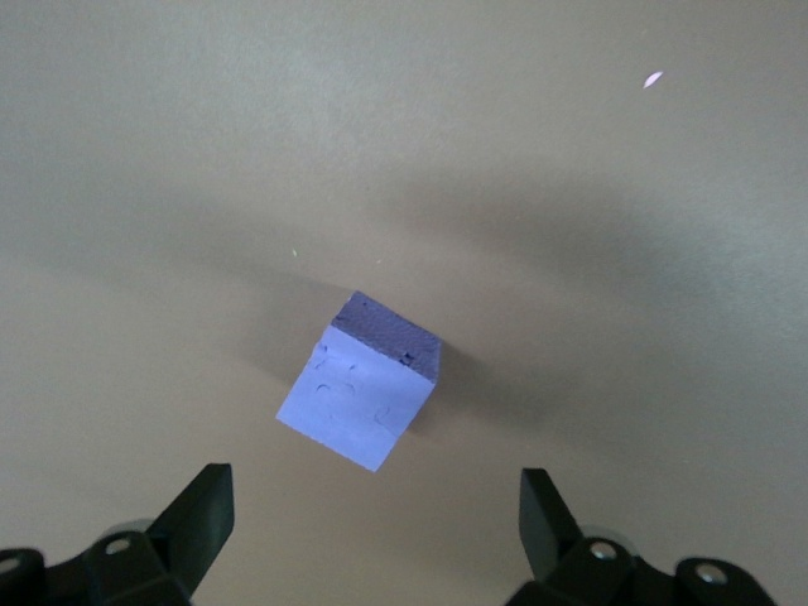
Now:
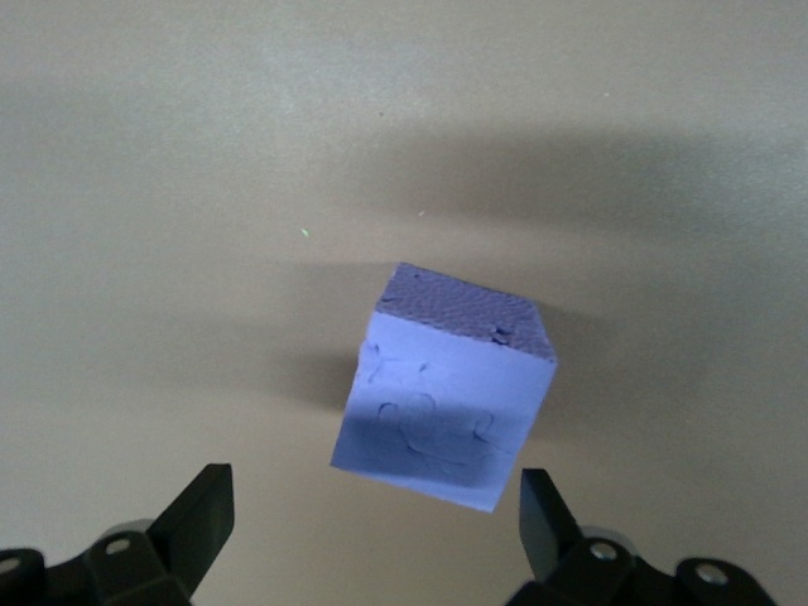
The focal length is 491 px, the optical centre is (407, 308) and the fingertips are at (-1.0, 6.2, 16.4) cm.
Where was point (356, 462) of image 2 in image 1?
[293, 420]
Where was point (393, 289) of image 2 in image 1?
[345, 311]
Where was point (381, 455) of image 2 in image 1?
[311, 418]
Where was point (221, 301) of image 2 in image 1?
[220, 285]
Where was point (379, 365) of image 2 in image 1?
[324, 359]
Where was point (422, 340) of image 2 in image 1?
[355, 350]
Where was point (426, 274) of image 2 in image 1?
[371, 304]
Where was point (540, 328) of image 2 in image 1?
[436, 359]
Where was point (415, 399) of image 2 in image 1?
[342, 386]
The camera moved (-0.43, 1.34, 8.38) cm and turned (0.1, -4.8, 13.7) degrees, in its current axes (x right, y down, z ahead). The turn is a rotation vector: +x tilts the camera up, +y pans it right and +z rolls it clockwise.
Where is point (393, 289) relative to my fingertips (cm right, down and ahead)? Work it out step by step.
Same point in image 1: (345, 311)
Lens distortion: small
With the camera's turn undone = (345, 311) rotated by (-0.1, 4.8, -13.7) degrees = (389, 321)
Shift in y = 321 - 289 = 32 px
Pixels from centre = 321 - 308 = 13 px
Depth = (focal length * move down - pixels from centre * move ahead) / shift = (491 * 1.34 - 13 * 8.38) / 32 = (657.94 - 108.94) / 32 = 549 / 32 = 17.2 cm
Right of the camera = (x - centre x) * depth / focal length = (393 - 407) * 17.2 / 491 = -0.5 cm
Down from the camera = (y - centre y) * depth / focal length = (289 - 308) * 17.2 / 491 = -0.7 cm
Offset = (right, down, depth) - fingertips = (-0.5, -0.7, 17.2) - (-1.0, 6.2, 16.4) = (0.5, -6.9, 0.8) cm
Would closing now pinch that exact spot? no
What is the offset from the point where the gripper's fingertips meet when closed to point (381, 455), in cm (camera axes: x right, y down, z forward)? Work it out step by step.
Same point in image 1: (311, 418)
Lens distortion: small
With the camera's turn undone = (311, 418) rotated by (-0.1, 4.8, -13.7) degrees = (381, 432)
Shift in y = 432 - 455 = -23 px
Pixels from centre = 432 - 308 = 124 px
Depth = (focal length * move down - pixels from centre * move ahead) / shift = (491 * 1.34 - 124 * 8.38) / (-23) = (657.94 - 1039.12) / (-23) = -381.18 / (-23) = 16.6 cm
Right of the camera = (x - centre x) * depth / focal length = (381 - 407) * 16.6 / 491 = -0.9 cm
Down from the camera = (y - centre y) * depth / focal length = (455 - 308) * 16.6 / 491 = 5.0 cm
Offset = (right, down, depth) - fingertips = (-0.9, 5.0, 16.6) - (-1.0, 6.2, 16.4) = (0.1, -1.2, 0.2) cm
Would closing now pinch that exact spot? maybe
